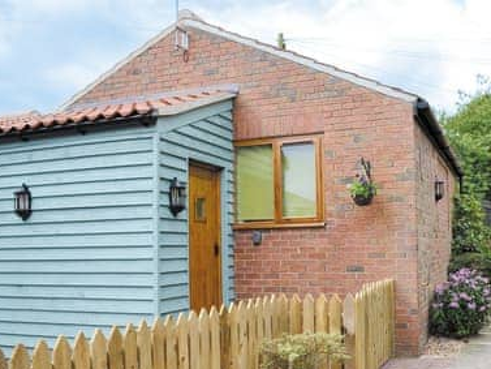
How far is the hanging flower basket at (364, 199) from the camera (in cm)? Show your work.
Opposite edges: (351, 197), (374, 196)
Actual size ≈ 31.5 cm
Size in the image = √((374 - 351)² + (197 - 196)²) = 23 px
Focal length ≈ 550 px
Depth = focal length × actual size / size in the image = 550 × 31.5 / 23 = 753.3 cm
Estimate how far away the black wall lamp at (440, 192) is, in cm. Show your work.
Opposite edges: (439, 180), (439, 201)
Actual size ≈ 38.0 cm
Size in the image = 201 - 180 = 21 px
Depth = focal length × actual size / size in the image = 550 × 38.0 / 21 = 995.2 cm
